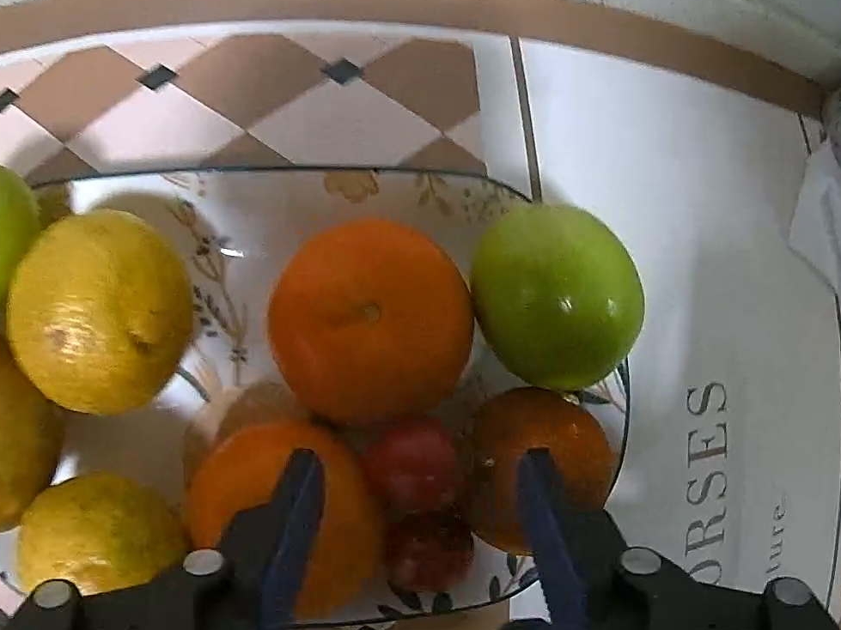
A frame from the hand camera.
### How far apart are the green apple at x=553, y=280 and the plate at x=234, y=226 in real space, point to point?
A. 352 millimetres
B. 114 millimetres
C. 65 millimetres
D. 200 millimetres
B

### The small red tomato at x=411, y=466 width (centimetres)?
2.8 centimetres

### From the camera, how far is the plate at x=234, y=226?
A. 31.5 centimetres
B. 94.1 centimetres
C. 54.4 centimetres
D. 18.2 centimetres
D

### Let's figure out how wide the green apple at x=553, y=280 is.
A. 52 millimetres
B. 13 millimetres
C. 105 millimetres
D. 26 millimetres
A

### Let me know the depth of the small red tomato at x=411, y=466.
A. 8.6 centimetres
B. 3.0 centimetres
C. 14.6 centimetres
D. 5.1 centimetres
C

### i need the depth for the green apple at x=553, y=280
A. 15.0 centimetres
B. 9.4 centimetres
A

